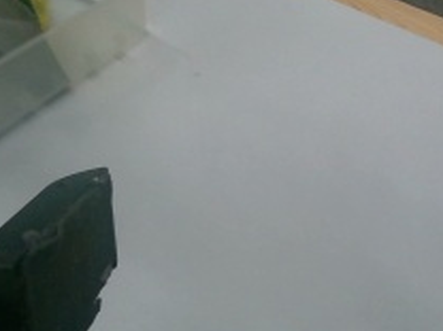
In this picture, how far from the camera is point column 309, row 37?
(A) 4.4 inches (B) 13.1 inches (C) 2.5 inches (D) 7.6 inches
B
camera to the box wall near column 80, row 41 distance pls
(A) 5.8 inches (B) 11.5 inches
B
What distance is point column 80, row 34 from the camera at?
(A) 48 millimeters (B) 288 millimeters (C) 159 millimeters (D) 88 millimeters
B
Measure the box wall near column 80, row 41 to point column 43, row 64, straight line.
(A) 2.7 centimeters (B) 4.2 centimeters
A
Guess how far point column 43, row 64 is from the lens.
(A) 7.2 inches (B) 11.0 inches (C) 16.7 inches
B
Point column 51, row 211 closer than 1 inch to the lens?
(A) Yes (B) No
B
